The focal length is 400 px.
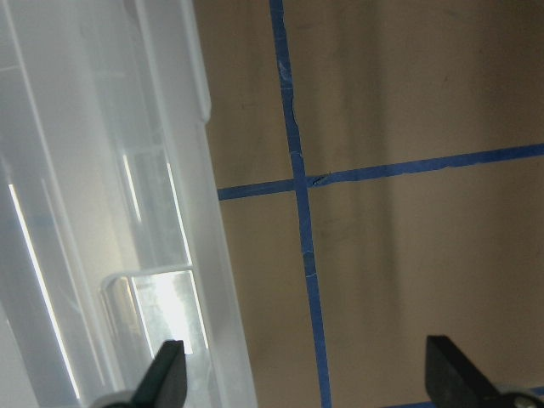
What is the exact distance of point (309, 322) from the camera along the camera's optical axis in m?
0.362

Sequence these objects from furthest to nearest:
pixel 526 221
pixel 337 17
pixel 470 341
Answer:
pixel 470 341, pixel 526 221, pixel 337 17

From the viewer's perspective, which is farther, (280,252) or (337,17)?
(280,252)

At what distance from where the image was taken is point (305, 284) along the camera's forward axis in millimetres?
352

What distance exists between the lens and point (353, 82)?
30.8cm

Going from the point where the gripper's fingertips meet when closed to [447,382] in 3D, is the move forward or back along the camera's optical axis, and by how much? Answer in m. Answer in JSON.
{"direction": "back", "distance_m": 0.033}

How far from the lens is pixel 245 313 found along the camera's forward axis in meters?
0.359

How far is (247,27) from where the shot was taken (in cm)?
29.7

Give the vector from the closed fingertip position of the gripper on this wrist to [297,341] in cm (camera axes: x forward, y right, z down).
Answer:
(20.7, 1.0, 7.0)

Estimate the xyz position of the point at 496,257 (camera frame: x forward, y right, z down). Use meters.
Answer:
(0.348, 0.196, 0.048)

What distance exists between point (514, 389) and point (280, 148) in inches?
12.79

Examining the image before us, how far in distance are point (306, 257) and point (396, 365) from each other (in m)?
0.142

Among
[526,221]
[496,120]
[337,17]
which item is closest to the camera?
[337,17]

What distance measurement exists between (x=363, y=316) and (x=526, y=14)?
27.7 cm

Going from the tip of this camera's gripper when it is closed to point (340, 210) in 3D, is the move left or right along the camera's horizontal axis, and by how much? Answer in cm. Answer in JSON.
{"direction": "right", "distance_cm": 4.5}

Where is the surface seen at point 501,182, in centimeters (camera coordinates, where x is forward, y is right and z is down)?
(33.0, 19.1, -1.8)

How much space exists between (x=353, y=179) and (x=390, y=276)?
0.096 m

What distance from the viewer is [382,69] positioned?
0.306 m

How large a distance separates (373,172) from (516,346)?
221 millimetres

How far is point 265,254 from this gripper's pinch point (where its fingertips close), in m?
0.186

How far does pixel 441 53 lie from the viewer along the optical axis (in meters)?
0.303

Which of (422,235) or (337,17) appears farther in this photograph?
(422,235)

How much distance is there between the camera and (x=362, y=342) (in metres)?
0.368

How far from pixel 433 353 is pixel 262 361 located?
10.34 inches

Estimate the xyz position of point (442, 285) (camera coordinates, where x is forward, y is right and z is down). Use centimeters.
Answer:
(35.4, 15.1, 7.3)

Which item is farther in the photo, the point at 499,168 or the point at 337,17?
the point at 499,168

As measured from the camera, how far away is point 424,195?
33.2 cm
